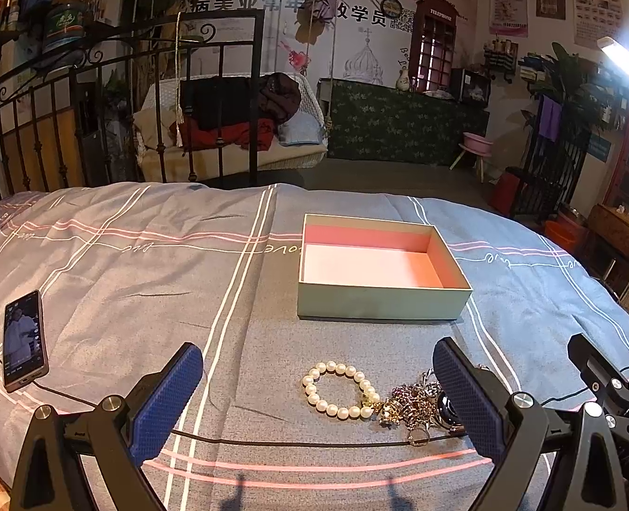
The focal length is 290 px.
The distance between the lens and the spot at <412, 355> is 0.9 feet.
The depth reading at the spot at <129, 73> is 5.0 feet.
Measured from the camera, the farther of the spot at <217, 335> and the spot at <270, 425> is the spot at <217, 335>.
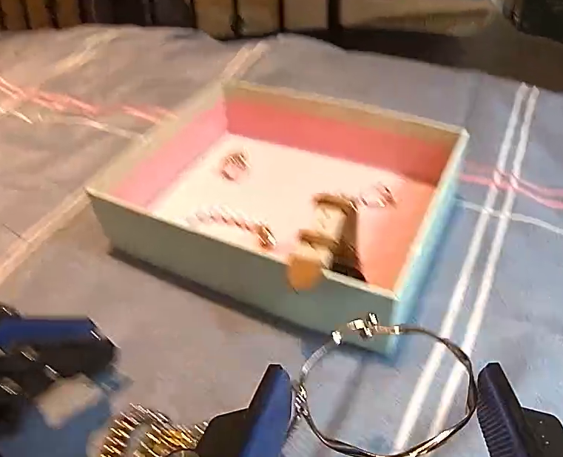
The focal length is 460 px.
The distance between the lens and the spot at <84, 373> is 0.6 feet.
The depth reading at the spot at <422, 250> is 0.7 feet.
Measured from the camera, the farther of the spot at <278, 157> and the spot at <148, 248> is the spot at <278, 157>.
